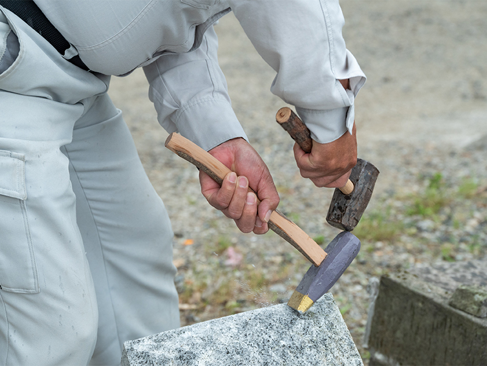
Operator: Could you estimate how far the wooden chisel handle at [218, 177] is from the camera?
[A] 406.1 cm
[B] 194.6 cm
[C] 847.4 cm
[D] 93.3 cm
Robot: [D]
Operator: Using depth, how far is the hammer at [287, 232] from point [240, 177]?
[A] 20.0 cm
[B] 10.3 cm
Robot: [B]
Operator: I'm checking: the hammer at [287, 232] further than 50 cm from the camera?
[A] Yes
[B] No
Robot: [A]
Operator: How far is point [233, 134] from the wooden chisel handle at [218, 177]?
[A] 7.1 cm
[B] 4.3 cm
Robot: [A]
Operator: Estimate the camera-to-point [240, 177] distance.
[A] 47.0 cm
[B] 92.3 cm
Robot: [B]
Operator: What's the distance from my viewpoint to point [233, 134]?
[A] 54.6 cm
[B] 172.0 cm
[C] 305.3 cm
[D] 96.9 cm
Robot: [D]
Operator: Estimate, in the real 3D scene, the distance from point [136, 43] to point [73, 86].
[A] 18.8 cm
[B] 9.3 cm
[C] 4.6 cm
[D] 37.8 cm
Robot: [B]
